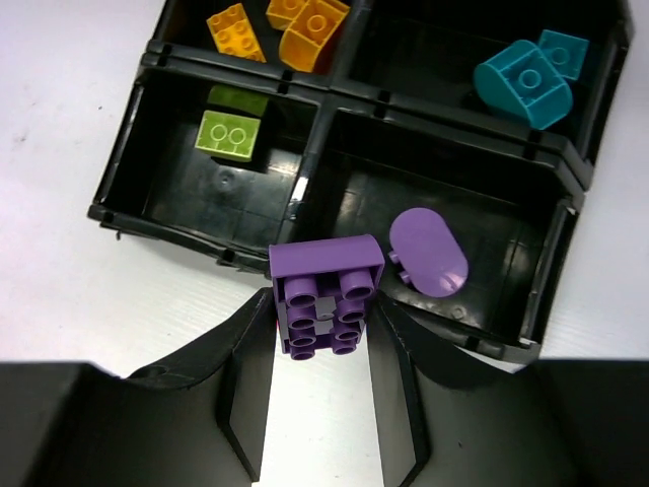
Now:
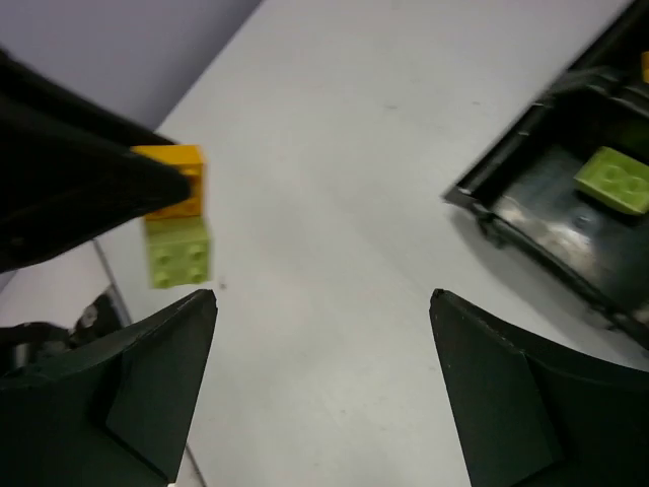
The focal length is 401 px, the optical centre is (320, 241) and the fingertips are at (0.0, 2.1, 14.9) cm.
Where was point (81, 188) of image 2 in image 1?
out of view
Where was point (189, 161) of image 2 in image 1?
out of view
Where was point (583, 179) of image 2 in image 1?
[202, 145]
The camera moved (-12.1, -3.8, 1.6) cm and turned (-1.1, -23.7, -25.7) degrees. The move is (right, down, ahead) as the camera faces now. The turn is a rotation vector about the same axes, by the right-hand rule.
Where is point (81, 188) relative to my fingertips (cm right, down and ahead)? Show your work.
Match in image 1: out of view, so can't triangulate
Depth by eye ≈ 16.4 cm
Right of the camera = (x - centre x) * depth / focal length = (81 - 320) * 16.4 / 401 = -9.8 cm
Down from the camera = (y - centre y) * depth / focal length = (188 - 241) * 16.4 / 401 = -2.2 cm
From the fingertips = (right, down, depth) - fingertips = (-9.8, -2.2, 16.4) - (0.0, 2.1, 14.9) = (-9.8, -4.3, 1.5) cm
Between the fingers? no
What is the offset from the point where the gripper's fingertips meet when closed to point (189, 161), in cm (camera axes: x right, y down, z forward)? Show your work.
Match in image 1: out of view, so can't triangulate
Depth by eye ≈ 19.1 cm
Right of the camera = (x - centre x) * depth / focal length = (189 - 320) * 19.1 / 401 = -6.2 cm
Down from the camera = (y - centre y) * depth / focal length = (161 - 241) * 19.1 / 401 = -3.8 cm
From the fingertips = (right, down, depth) - fingertips = (-6.2, -3.8, 19.1) - (0.0, 2.1, 14.9) = (-6.2, -5.9, 4.2) cm
Between the fingers? no
